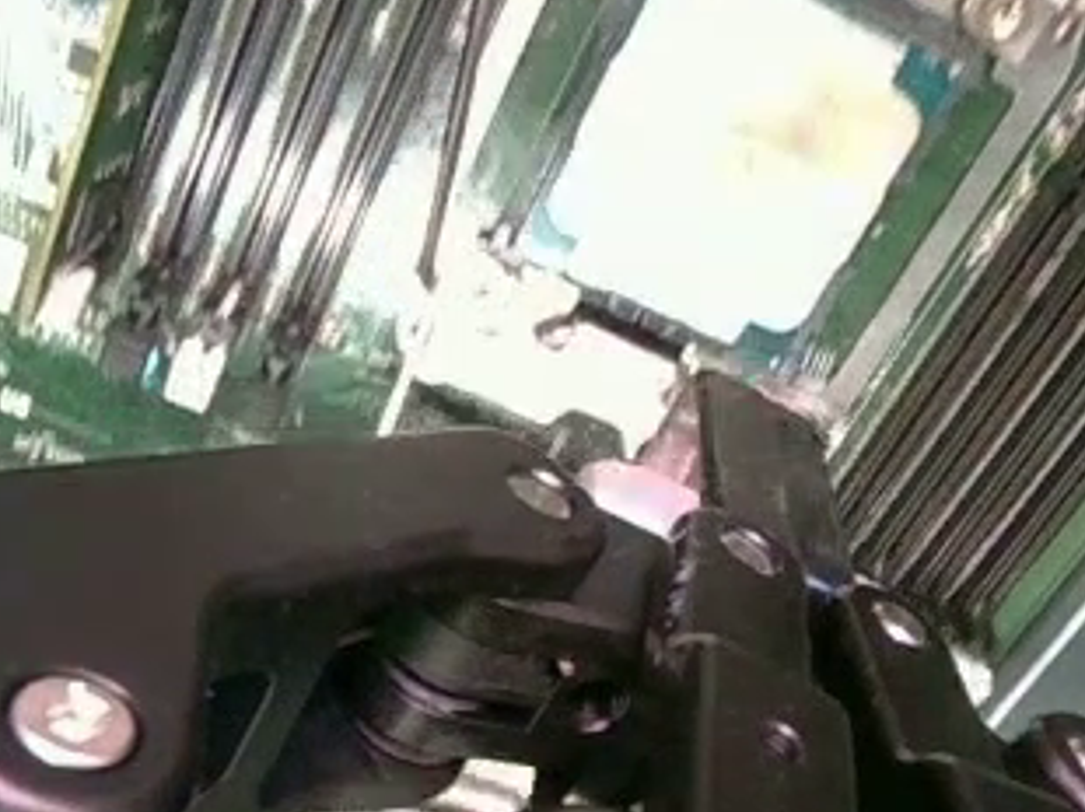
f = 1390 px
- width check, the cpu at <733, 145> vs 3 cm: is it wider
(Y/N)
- Y
